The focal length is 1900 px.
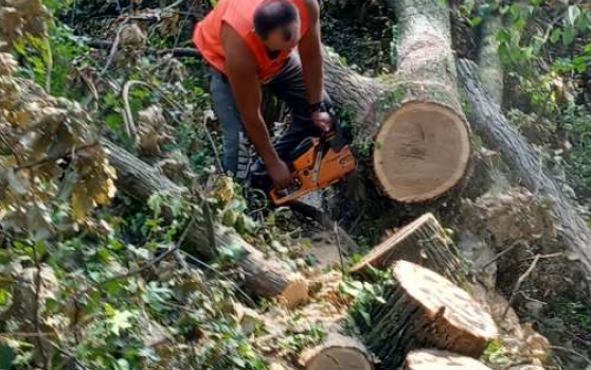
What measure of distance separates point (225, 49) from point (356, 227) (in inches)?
73.5

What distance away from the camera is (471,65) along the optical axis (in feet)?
44.7

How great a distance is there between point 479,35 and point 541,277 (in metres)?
4.35

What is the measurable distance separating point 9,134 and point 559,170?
756 cm

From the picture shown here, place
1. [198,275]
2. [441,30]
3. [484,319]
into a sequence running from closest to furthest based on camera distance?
[198,275] → [484,319] → [441,30]

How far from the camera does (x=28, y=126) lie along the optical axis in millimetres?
5325

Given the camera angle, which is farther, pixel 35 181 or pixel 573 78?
pixel 573 78

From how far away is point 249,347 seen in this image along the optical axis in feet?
25.4

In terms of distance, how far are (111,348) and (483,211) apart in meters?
5.00

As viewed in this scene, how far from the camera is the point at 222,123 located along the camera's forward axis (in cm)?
1127

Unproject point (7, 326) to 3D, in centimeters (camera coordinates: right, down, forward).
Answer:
(-88, 43, 586)

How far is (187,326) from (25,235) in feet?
4.93

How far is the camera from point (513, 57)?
43.1 feet

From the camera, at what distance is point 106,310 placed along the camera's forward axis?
660cm

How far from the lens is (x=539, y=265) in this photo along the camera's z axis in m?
11.3

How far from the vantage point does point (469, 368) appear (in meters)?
8.24

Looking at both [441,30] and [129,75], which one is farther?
[441,30]

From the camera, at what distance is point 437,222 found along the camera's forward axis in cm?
1054

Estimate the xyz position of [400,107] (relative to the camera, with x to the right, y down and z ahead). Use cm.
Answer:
(61, -45, 1096)

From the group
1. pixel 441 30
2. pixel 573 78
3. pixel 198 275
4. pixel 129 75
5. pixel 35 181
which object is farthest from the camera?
pixel 573 78

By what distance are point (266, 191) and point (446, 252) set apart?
1.69 metres

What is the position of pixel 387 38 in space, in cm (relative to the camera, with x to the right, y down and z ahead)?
(71, -113, 1469)

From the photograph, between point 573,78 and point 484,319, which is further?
point 573,78
